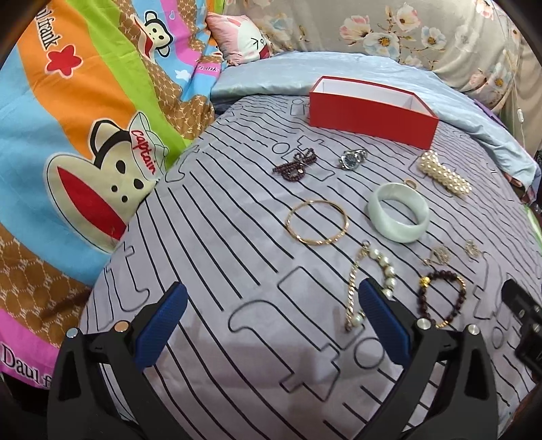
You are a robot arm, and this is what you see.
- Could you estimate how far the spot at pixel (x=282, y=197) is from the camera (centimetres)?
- About 23.2 centimetres
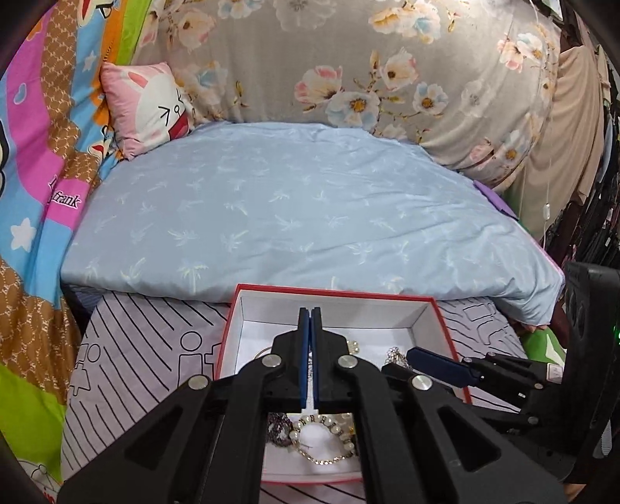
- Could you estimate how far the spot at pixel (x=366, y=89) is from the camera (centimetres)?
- About 77.4 centimetres
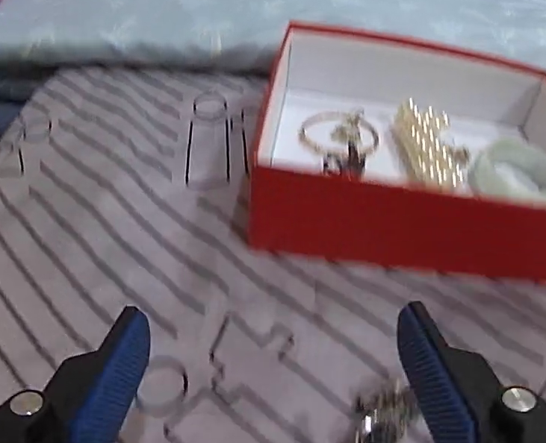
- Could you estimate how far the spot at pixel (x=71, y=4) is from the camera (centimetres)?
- About 42.4 centimetres
